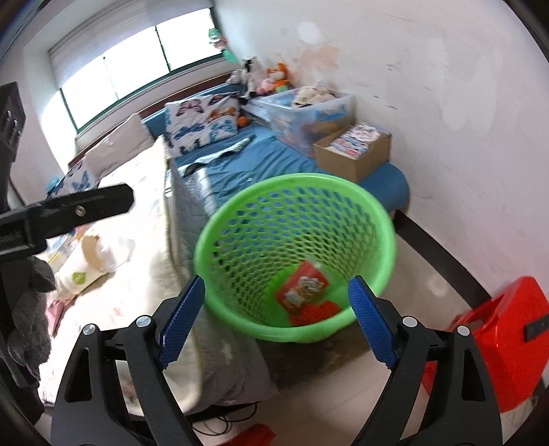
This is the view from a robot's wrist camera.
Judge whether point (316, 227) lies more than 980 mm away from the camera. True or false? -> False.
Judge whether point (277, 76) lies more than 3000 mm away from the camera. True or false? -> False.
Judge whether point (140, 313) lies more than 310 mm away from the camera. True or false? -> False.
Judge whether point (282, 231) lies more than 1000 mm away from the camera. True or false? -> False.
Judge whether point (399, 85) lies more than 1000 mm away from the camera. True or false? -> False.
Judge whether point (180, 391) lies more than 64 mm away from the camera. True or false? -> True.
